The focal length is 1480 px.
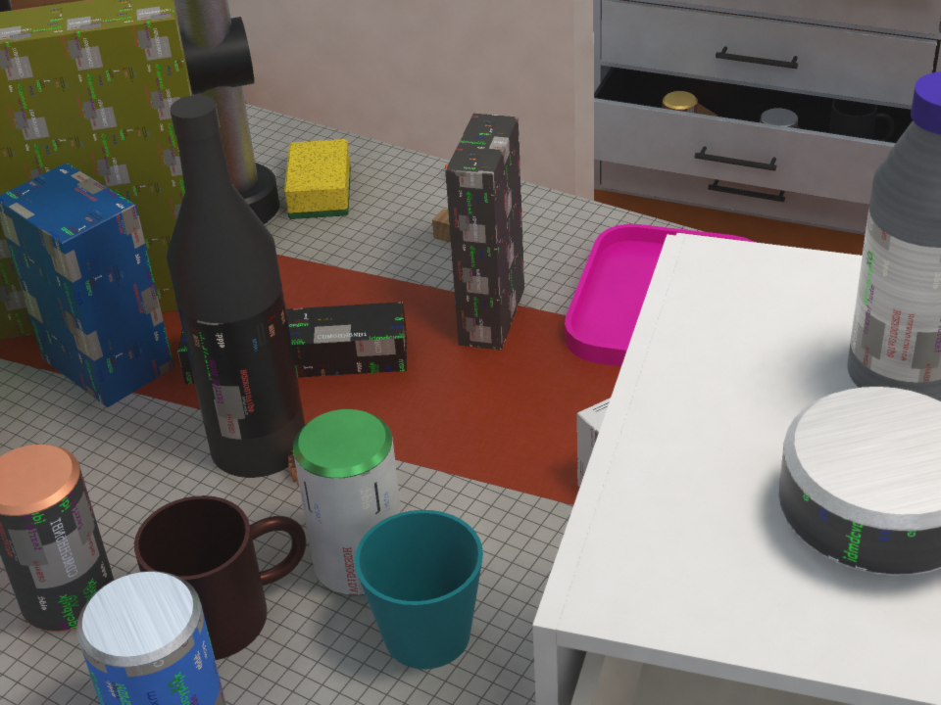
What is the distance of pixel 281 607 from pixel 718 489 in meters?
0.466

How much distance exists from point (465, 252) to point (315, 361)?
15.4 cm

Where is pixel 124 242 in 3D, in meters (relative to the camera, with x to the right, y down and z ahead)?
(-0.267, -0.085, 1.142)

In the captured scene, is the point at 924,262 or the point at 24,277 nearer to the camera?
the point at 924,262

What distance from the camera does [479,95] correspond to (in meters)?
2.437

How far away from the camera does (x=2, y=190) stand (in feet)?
3.912

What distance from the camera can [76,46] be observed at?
1.131 metres

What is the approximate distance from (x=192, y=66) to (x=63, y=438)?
0.344 metres

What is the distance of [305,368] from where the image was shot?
3.980 ft

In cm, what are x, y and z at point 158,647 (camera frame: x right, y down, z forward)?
(-18.2, 17.2, 86.4)

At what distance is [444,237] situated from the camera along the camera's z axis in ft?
4.459

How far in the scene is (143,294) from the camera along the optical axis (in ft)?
3.867

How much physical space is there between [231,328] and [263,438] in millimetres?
107

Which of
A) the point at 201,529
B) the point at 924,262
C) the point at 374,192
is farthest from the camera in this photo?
the point at 374,192

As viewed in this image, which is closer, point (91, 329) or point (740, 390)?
point (740, 390)

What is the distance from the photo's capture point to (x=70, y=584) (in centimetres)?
99.2

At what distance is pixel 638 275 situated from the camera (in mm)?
1299

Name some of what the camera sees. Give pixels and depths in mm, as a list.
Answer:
- box [86, 282]: 1132 mm
- can [49, 536]: 961 mm
